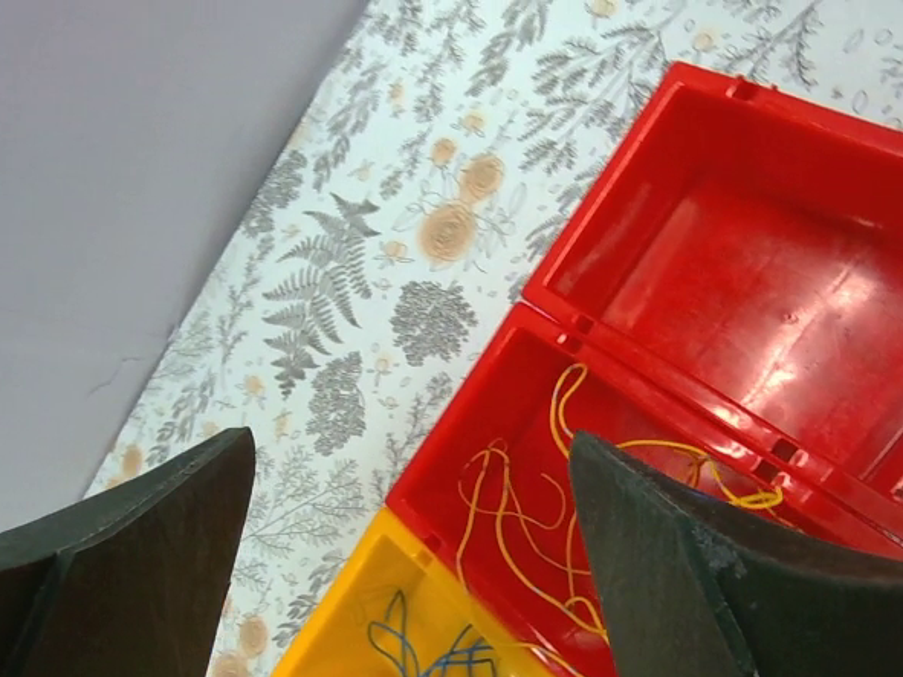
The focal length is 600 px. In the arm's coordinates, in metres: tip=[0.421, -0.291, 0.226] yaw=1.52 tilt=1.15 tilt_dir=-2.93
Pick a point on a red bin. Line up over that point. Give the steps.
Red bin: at (735, 260)
Spot straight below the gripper: (606, 472)
Offset right in the image ≈ 0.072 m
Offset up in the image ≈ 0.104 m
Image right, in the arm's axes = (cos(yaw), sin(yaw)) = (cos(1.52), sin(1.52)) = (0.051, 0.999)
Image up, in the arm's axes = (-sin(yaw), cos(yaw)) = (-0.999, 0.051)
Move = offset right × image right + offset up × image up = 0.072 × (0.051, 0.999) + 0.104 × (-0.999, 0.051) = (-0.100, 0.077) m
New position = tip + move = (0.421, -0.291) + (-0.100, 0.077) = (0.321, -0.214) m
Distance to move = √((-0.100)² + 0.077²) = 0.126 m
Lined up before moving (within 0.02 m)? 0.126 ≥ 0.02, so no
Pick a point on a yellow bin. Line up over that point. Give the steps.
Yellow bin: at (330, 633)
Spot straight below the gripper: (606, 472)
Offset right in the image ≈ -0.135 m
Offset up in the image ≈ -0.085 m
Image right, in the arm's axes = (cos(yaw), sin(yaw)) = (cos(1.52), sin(1.52)) = (0.051, 0.999)
Image up, in the arm's axes = (-sin(yaw), cos(yaw)) = (-0.999, 0.051)
Move = offset right × image right + offset up × image up = -0.135 × (0.051, 0.999) + (-0.085) × (-0.999, 0.051) = (0.078, -0.139) m
New position = tip + move = (0.421, -0.291) + (0.078, -0.139) = (0.499, -0.430) m
Distance to move = √(0.078² + (-0.139)²) = 0.159 m
Lined up before moving (within 0.02 m)? 0.159 ≥ 0.02, so no
